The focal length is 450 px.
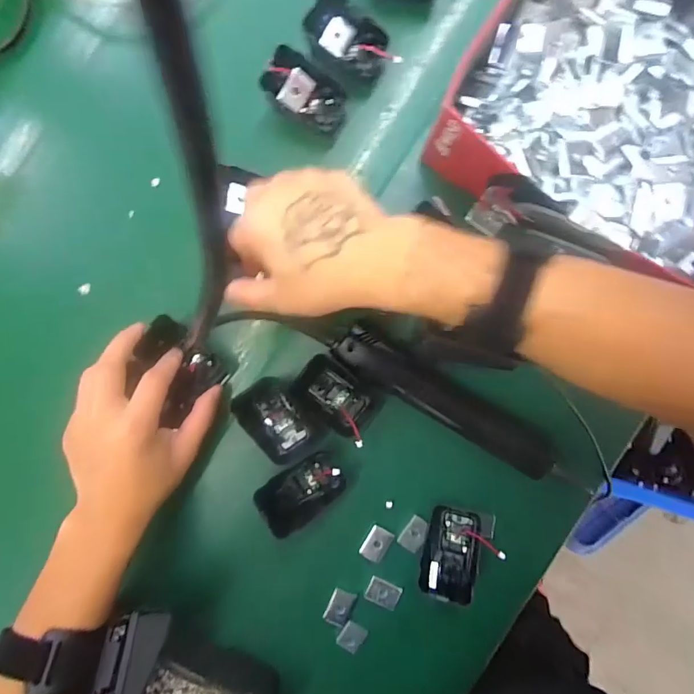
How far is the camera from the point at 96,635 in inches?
11.79

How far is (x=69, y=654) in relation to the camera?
28.4cm

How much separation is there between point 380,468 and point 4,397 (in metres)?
0.593

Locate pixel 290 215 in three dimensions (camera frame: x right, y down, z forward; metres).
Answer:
(-0.034, -0.078, 0.264)

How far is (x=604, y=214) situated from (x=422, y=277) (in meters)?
0.180

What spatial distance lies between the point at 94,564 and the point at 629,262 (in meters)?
0.413

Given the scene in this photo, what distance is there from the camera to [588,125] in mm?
336

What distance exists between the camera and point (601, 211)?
33.0 centimetres

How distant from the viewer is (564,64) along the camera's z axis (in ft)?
1.154

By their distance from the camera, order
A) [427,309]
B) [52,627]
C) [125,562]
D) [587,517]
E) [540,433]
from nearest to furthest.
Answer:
1. [427,309]
2. [52,627]
3. [125,562]
4. [540,433]
5. [587,517]

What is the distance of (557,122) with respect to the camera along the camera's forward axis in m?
0.345

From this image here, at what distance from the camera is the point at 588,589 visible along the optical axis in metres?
1.030

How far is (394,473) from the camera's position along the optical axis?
383 millimetres

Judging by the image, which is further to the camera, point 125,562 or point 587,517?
point 587,517

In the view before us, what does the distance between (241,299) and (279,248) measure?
57mm

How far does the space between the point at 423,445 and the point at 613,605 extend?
0.925 m

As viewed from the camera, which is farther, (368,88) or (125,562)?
(368,88)

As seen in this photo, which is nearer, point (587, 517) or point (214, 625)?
point (214, 625)

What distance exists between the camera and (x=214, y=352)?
387mm

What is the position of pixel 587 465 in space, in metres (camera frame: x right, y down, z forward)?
(0.197, 0.097, 0.364)

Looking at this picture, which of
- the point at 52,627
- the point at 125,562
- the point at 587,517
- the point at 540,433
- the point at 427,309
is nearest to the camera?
the point at 427,309

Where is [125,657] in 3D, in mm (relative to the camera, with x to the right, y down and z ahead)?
(-151, 212, 305)

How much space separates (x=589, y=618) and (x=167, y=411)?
1107 millimetres
